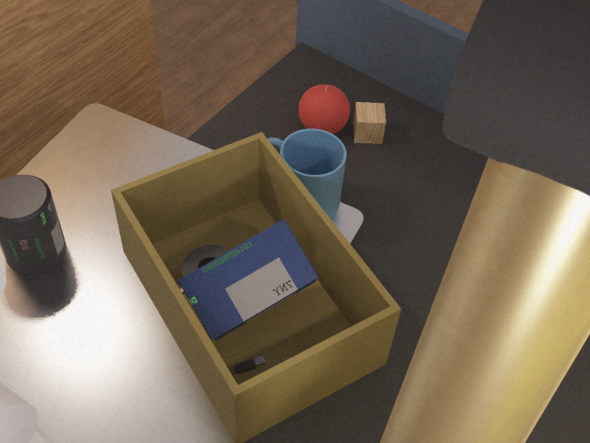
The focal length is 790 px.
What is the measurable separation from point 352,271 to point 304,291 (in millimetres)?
113

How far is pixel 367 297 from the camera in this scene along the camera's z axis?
886 mm

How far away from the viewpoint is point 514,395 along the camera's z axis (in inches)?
15.41

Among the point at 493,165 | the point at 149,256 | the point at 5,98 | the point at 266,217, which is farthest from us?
the point at 5,98

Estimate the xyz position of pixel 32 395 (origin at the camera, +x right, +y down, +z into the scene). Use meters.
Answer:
(-0.291, 0.192, 0.891)

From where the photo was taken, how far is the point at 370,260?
1029 millimetres

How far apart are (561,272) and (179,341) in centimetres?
64.3

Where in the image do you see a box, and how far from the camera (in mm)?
(248, 280), 879 mm

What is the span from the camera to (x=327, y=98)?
3.672 ft

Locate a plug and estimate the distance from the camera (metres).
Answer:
(249, 365), 0.911 metres

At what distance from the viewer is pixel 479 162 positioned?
114.9 cm

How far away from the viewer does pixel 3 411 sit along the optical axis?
2.172 ft

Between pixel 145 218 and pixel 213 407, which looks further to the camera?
pixel 145 218

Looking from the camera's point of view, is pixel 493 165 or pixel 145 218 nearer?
pixel 493 165

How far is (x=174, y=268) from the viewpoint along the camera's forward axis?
3.290 ft

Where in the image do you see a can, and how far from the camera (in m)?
[25,224], 0.913 m

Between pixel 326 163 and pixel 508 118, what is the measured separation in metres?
0.787

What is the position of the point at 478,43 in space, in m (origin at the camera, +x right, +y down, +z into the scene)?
(0.067, -0.064, 0.286)

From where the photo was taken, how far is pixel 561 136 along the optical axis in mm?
287

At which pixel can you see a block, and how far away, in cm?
(369,122), 112.9 cm

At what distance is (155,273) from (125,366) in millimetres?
121
